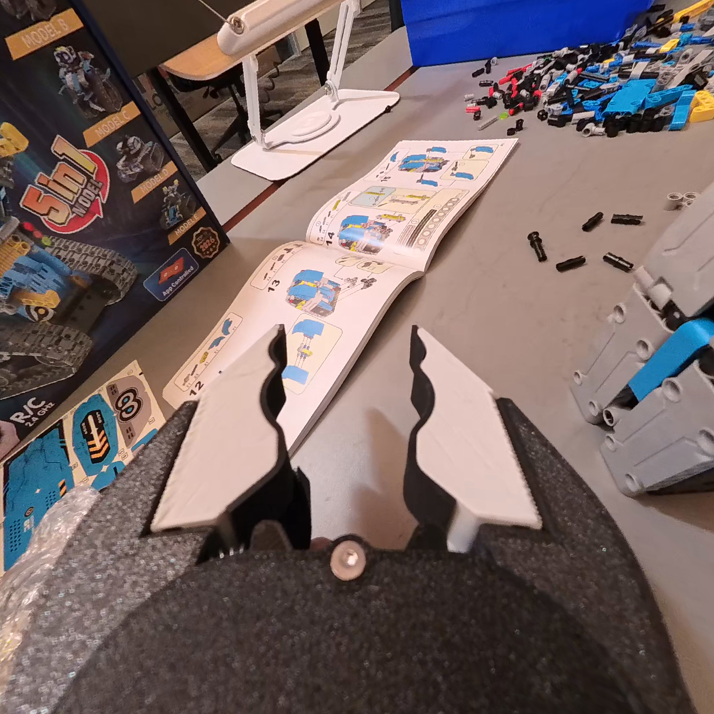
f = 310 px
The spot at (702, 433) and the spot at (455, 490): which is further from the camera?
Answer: The spot at (702, 433).
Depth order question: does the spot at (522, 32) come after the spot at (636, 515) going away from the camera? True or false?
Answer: True.
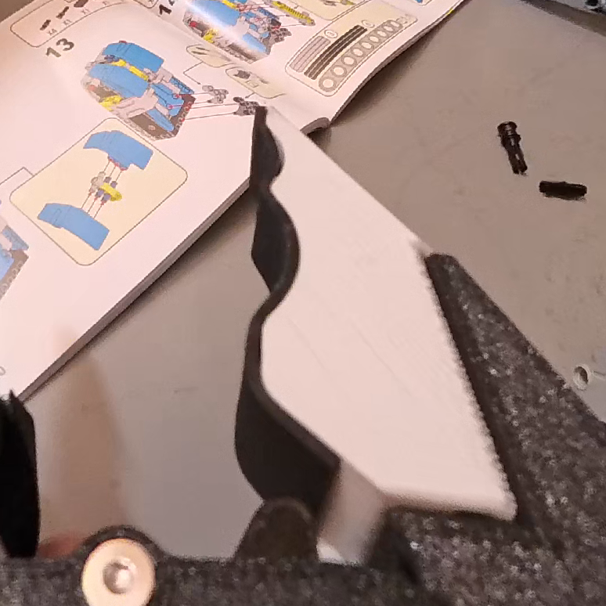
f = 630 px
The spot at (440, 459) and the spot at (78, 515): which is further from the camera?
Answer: The spot at (78, 515).
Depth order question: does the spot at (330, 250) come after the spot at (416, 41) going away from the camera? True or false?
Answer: False.
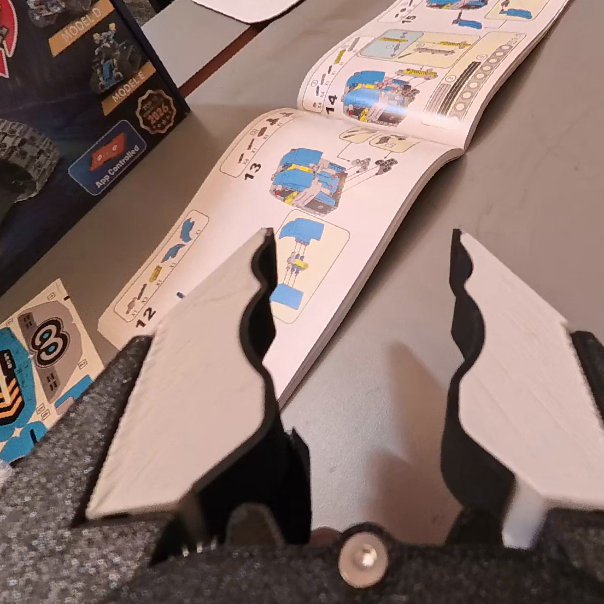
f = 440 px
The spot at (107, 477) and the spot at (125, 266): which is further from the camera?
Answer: The spot at (125, 266).
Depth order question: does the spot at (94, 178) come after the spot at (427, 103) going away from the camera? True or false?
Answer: True.
